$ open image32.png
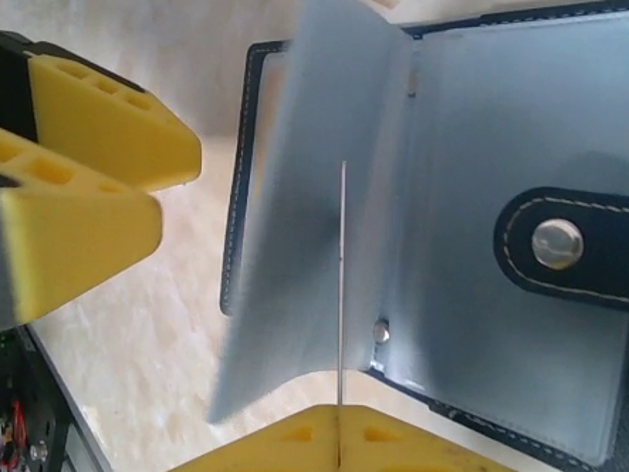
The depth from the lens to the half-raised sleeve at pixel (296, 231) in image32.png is 12.8cm.
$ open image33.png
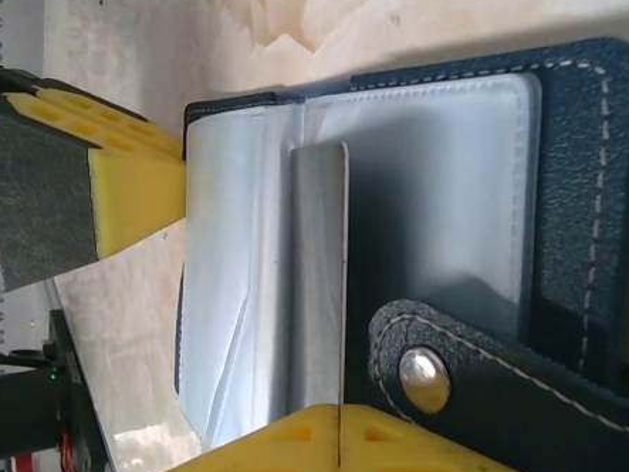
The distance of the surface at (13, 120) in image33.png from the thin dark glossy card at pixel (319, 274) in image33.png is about 10.5cm.
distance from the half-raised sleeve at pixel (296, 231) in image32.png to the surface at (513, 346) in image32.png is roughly 5.8cm
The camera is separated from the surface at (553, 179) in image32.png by 12.2cm.
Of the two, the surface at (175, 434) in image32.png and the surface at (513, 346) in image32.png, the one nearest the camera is the surface at (513, 346) in image32.png.
